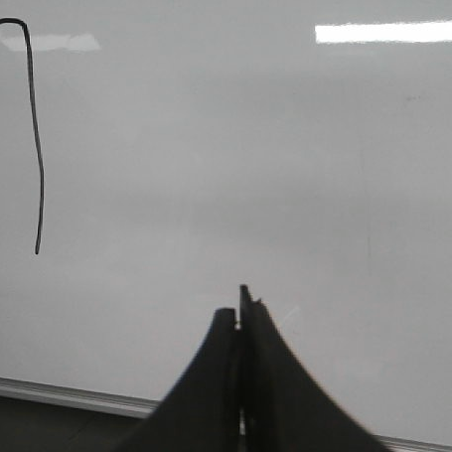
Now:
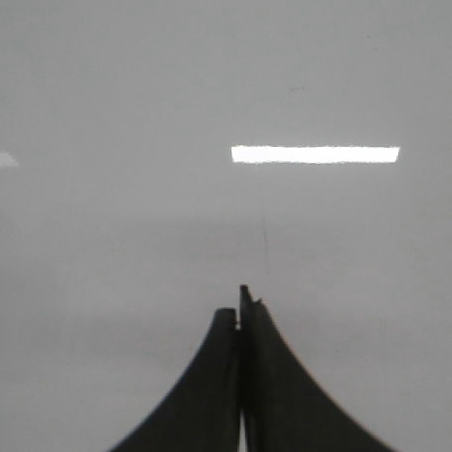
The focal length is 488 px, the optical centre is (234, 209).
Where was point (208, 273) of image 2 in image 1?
[314, 275]
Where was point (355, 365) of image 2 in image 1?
[449, 365]
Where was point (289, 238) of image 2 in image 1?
[395, 251]
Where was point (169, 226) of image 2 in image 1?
[279, 230]
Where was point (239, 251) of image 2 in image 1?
[345, 258]
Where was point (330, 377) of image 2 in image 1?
[424, 372]
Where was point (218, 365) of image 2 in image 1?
on the gripper
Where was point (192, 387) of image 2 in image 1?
on the gripper
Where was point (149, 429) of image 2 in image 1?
on the gripper
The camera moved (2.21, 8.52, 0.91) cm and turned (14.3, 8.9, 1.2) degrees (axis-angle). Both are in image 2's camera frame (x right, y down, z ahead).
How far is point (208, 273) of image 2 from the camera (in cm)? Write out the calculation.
Match in image 1: (314, 275)
Lens distortion: small
Without the rotation = (314, 275) rotated by (-14.3, -8.9, -1.2) degrees = (243, 403)
Parallax in y = 403 - 273 = 130 px
Pixels from centre = 403 - 209 = 194 px
Depth = (focal length · move down - pixels from centre · move ahead) / parallax = (488 · 8.52 - 194 · 0.91) / 130 = (4157.76 - 176.54) / 130 = 3981.22 / 130 = 30.6 cm
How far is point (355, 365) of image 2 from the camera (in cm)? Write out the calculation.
Match in image 1: (449, 365)
Lens distortion: small
Without the rotation = (449, 365) rotated by (-14.3, -8.9, -1.2) degrees = (387, 496)
Parallax in y = 496 - 365 = 131 px
Pixels from centre = 496 - 209 = 287 px
Depth = (focal length · move down - pixels from centre · move ahead) / parallax = (488 · 8.52 - 287 · 0.91) / 131 = (4157.76 - 261.17) / 131 = 3896.59 / 131 = 29.7 cm
